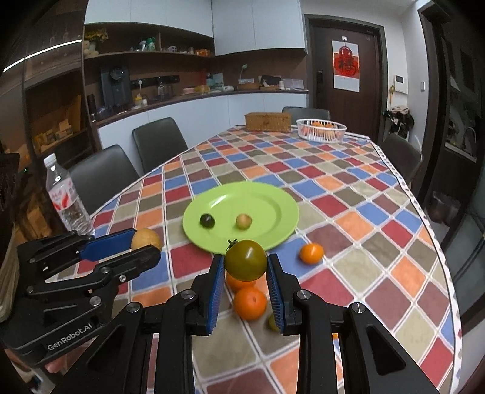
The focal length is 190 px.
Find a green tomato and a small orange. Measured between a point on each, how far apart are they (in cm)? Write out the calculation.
Green tomato: pixel (245, 263), depth ≈ 11.0 cm
Small orange: pixel (311, 252), depth ≈ 25.3 cm
Difference across the image ≈ 10.0 cm
Depth difference = 25.3 - 11.0 = 14.3 cm
Distance = sqrt(difference across the image^2 + depth difference^2) = sqrt(10.0^2 + 14.3^2) = 17.4 cm
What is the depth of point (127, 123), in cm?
89.0
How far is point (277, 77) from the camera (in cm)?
177.4
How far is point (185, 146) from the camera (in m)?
1.26
